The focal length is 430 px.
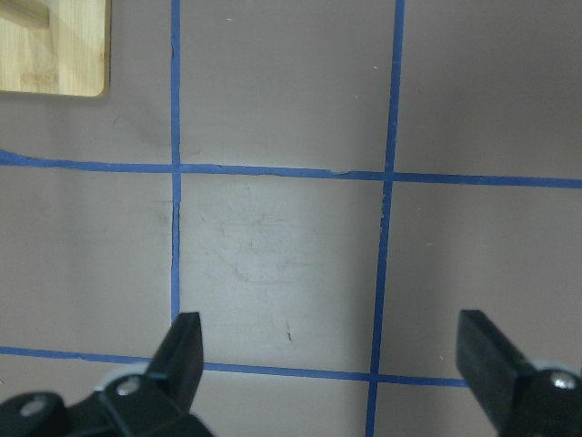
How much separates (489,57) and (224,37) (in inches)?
11.12

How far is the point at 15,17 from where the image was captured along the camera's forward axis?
42.7 cm

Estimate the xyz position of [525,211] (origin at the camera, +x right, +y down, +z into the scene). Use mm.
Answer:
(248, -6, 464)

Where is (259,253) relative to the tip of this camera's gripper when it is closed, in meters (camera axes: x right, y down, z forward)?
(-0.056, 0.003, 0.330)

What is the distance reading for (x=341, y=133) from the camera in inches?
18.32

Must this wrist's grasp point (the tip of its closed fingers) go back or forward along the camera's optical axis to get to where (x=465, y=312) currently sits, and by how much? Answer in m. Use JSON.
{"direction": "back", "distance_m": 0.019}

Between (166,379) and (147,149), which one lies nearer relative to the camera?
(166,379)

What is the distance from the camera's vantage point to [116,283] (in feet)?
1.659

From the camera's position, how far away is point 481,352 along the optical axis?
125mm

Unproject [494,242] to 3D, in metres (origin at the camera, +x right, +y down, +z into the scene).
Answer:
(0.217, 0.028, 0.471)

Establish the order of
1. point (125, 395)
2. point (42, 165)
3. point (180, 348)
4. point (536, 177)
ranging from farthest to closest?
1. point (42, 165)
2. point (536, 177)
3. point (180, 348)
4. point (125, 395)

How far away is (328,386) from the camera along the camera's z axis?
506mm

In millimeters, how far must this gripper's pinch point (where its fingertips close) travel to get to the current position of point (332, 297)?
337

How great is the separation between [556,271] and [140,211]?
0.473m

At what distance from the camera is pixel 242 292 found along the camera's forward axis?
1.631 ft

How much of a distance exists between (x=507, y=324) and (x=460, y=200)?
0.153 meters

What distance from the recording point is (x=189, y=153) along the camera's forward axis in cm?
47.9

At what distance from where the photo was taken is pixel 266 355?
0.506 metres

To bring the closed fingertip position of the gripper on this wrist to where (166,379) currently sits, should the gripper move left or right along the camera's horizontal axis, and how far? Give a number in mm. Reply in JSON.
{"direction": "left", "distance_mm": 45}

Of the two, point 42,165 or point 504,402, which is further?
point 42,165

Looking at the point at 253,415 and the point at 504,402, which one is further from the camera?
the point at 253,415

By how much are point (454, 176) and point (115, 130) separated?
14.97 inches

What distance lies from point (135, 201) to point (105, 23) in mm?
196

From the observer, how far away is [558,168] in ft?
1.496

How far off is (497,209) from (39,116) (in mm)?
525

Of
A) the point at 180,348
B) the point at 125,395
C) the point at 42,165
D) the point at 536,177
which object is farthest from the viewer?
the point at 42,165

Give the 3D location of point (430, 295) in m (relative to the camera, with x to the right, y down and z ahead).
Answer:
(0.150, 0.089, 0.483)
